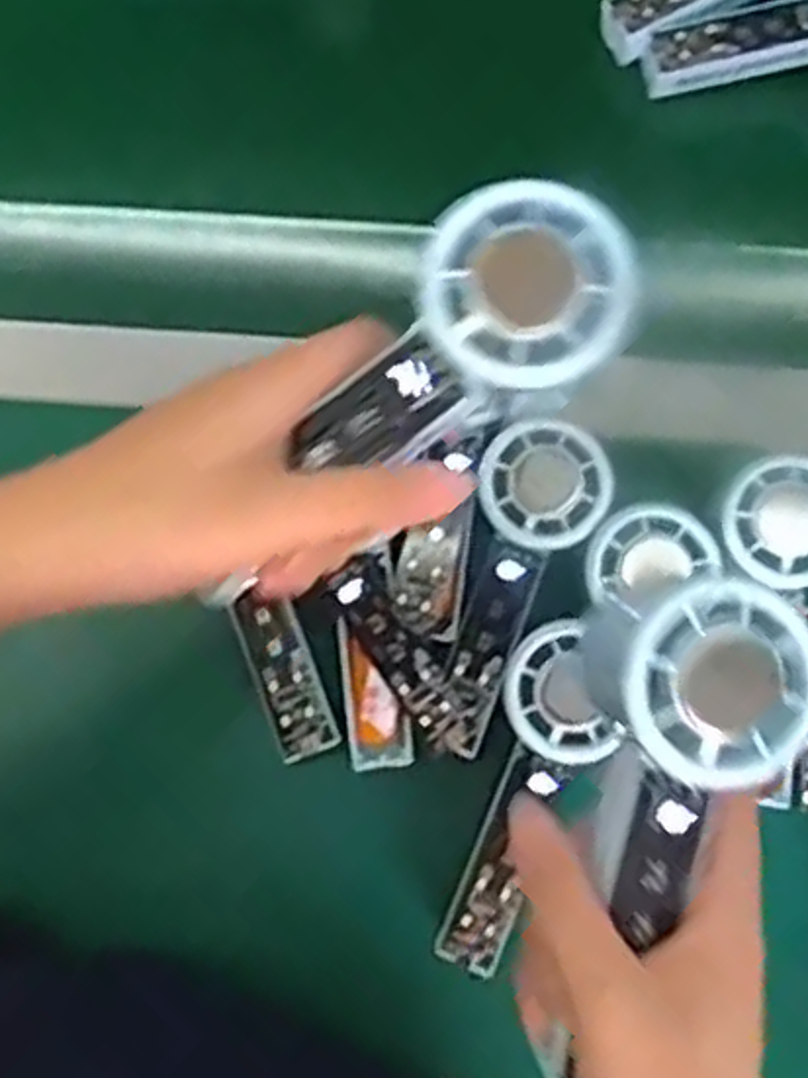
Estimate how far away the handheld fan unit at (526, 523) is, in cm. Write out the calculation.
Edges: (608, 456), (448, 751)
Real size ≈ 14.8 cm
Apparent size = √((608 - 448)² + (751 - 456)²) = 336 px
Focal length ≈ 1150 px
Depth = focal length · real size / apparent size = 1150 · 14.8 / 336 = 50.7 cm
